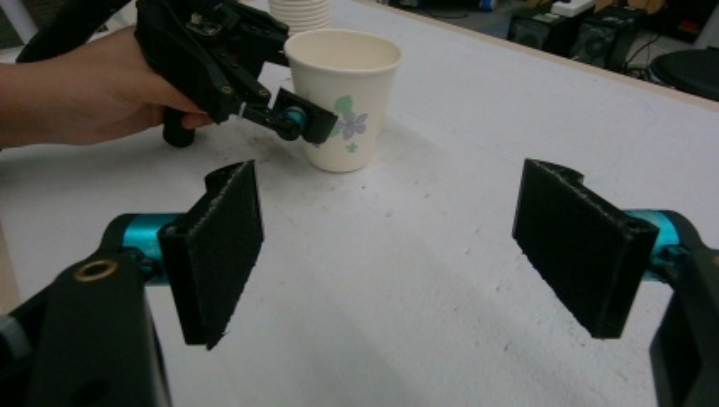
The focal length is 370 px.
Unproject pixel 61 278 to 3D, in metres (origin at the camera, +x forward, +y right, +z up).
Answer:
(0.065, -0.053, -0.013)

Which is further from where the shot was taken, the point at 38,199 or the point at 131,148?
the point at 131,148

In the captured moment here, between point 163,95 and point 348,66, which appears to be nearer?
point 163,95

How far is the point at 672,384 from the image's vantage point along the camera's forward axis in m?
0.062

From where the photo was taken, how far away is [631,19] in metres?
1.401

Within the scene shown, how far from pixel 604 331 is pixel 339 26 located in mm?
522

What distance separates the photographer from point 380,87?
23.0 cm

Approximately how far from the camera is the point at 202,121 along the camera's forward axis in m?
0.273

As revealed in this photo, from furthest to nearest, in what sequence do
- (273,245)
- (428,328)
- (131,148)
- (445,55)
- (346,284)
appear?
(445,55) → (131,148) → (273,245) → (346,284) → (428,328)

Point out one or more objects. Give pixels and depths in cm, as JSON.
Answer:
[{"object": "cup", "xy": [345, 97], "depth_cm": 22.5}]

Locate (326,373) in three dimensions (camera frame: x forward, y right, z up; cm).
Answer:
(16.7, -1.5, -7.7)

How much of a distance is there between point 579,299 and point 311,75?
0.188m

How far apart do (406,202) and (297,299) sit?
0.321ft

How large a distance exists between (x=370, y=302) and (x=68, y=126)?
22.2 cm

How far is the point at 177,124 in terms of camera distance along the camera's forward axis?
0.907 ft

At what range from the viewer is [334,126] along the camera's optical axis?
0.785 ft

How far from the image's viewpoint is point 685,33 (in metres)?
2.090

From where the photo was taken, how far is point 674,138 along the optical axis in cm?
29.7
